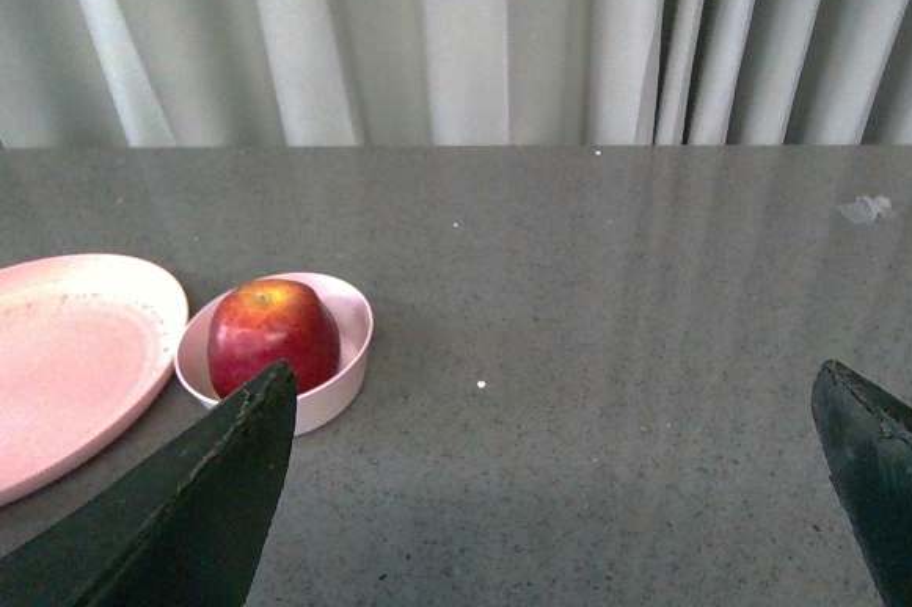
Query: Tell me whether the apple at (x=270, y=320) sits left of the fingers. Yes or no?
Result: yes
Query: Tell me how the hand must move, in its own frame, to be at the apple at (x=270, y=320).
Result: left: 143 mm, then down: 152 mm, then forward: 211 mm
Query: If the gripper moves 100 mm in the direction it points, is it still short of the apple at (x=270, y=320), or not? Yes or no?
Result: yes
